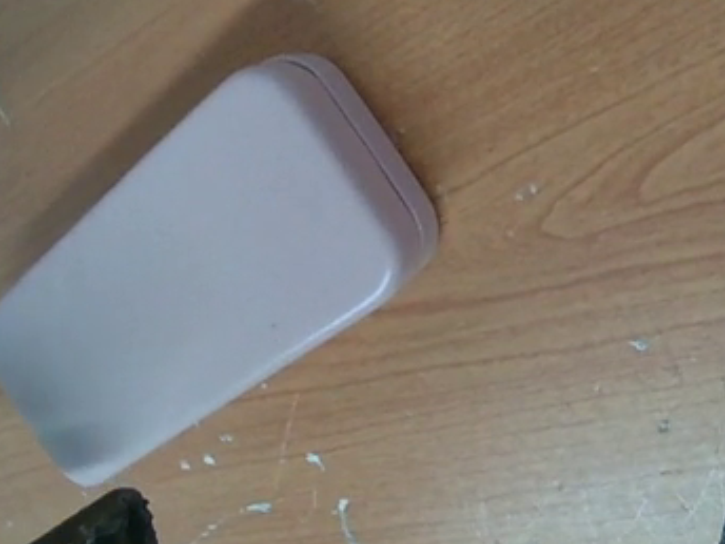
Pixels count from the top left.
<question>Range to point (388, 367) in mm? No need to be exact.</question>
<answer>246 millimeters</answer>
<question>i need the depth for point (599, 140)
(Unit: mm) No need to be exact.</question>
<answer>194 millimeters</answer>
<question>point (521, 382) further than 500 millimeters from cam
Write 1 for yes and 0 for no.</question>
<answer>0</answer>
<question>What is the depth value of point (582, 308) in mm? No need to be exact.</question>
<answer>211 millimeters</answer>
<question>What distance is point (492, 521) from the camera at in mm? No need to be exact.</question>
<answer>246 millimeters</answer>
